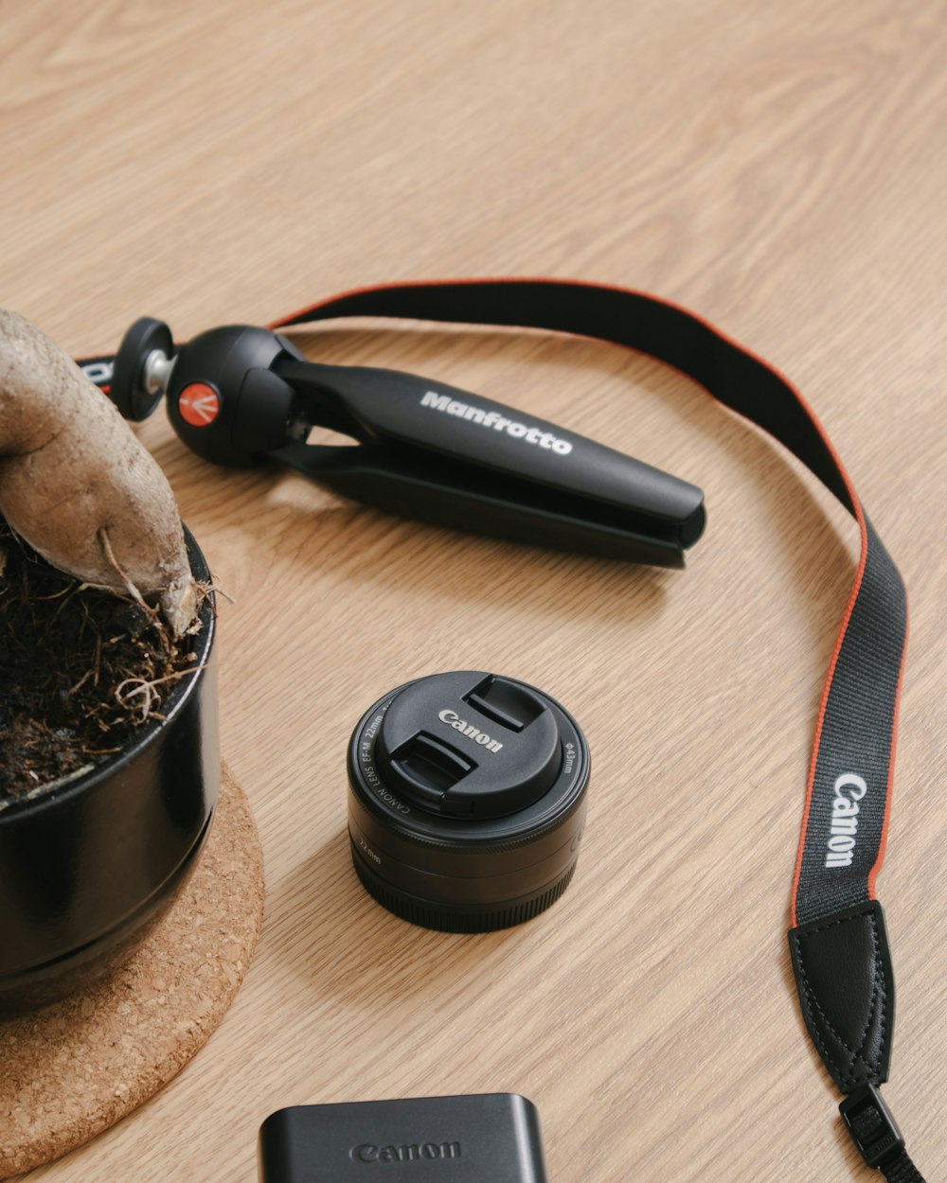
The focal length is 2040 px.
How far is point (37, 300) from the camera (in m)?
0.715
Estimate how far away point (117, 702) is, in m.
0.452
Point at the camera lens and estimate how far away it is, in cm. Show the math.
Position in the image: (467, 801)
Edges: (457, 931), (476, 671)
Span in pixels = sqrt((476 - 457)**2 + (931 - 671)**2) = 261 px
True span ~ 6.7 cm
Distance from the camera = focal length * true span / span in pixels = 2040 * 6.7 / 261 = 52.4 cm
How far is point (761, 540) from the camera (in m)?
0.650
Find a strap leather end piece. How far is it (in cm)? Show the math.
Position in the image: (848, 993)
Edges: (838, 912), (860, 1087)
Span in pixels = sqrt((860 - 838)**2 + (1087 - 912)**2) = 176 px
True span ~ 4.6 cm
Distance from the camera = focal length * true span / span in pixels = 2040 * 4.6 / 176 = 53.3 cm
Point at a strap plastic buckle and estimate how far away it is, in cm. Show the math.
Position in the image: (871, 1126)
Edges: (856, 1089), (889, 1163)
Span in pixels = sqrt((889 - 856)**2 + (1163 - 1089)**2) = 81 px
True span ~ 2.0 cm
Distance from the camera = focal length * true span / span in pixels = 2040 * 2.0 / 81 = 50.4 cm
